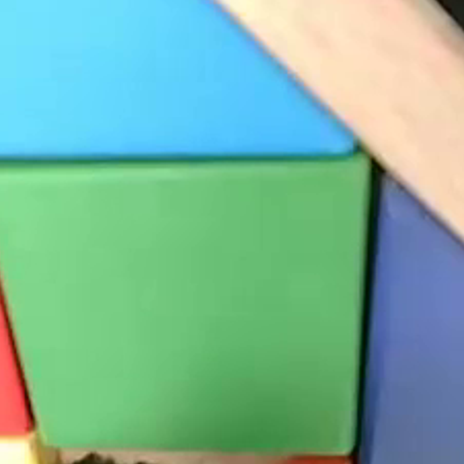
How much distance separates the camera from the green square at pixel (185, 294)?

It's about 9.8 centimetres away.

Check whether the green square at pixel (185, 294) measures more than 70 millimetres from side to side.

Nope

